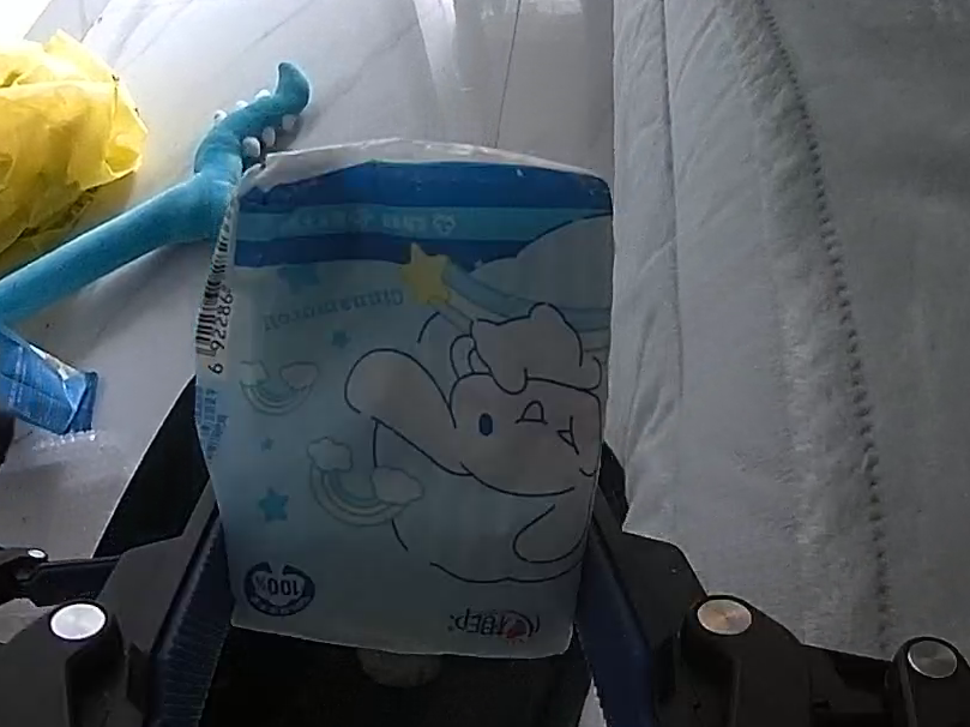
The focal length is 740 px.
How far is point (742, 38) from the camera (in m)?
0.204
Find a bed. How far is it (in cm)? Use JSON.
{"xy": [943, 318], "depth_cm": 13.0}
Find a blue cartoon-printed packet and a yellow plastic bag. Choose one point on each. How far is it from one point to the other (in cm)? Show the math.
Blue cartoon-printed packet: at (415, 390), depth ≈ 9.5 cm
Yellow plastic bag: at (7, 150), depth ≈ 73.9 cm
Offset in the image plane ≈ 47.4 cm
Depth offset = 73.9 − 9.5 = 64.4 cm
Straight-line distance = √(offset in the image plane² + depth offset²) = √(47.4² + 64.4²) = 80.0 cm
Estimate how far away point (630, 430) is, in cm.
24.9
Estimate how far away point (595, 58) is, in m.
0.812
